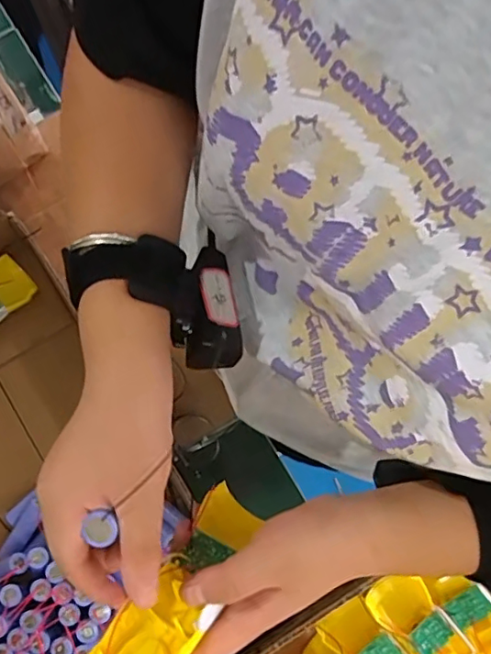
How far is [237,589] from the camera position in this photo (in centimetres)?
26.5

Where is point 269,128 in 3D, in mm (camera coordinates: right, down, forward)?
(8, -73, 229)

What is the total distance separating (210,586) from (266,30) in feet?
0.781

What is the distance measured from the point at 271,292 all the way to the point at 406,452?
122 millimetres

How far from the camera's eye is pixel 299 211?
0.788 feet

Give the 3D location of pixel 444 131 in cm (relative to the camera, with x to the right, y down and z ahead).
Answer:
(6.2, -6.0, 19.7)

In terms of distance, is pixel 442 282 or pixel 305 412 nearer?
pixel 442 282

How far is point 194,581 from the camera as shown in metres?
0.269

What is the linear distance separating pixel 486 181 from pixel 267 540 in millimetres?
187

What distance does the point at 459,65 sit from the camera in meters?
0.187

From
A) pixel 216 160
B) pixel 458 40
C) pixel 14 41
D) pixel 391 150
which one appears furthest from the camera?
pixel 14 41

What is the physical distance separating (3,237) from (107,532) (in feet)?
1.258

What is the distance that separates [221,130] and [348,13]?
0.237 feet

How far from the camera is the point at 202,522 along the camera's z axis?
326mm

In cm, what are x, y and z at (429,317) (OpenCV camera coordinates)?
(7.1, -0.2, 23.3)

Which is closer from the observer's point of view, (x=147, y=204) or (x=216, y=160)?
(x=216, y=160)

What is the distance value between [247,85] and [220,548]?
0.229m

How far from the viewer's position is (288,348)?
335 millimetres

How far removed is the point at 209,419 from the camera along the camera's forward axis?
547mm

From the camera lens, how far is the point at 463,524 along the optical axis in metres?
0.305

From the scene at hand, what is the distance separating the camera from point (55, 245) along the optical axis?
1.951 ft

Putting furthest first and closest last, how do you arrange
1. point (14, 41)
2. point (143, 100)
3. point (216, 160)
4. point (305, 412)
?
point (14, 41) > point (305, 412) > point (143, 100) > point (216, 160)
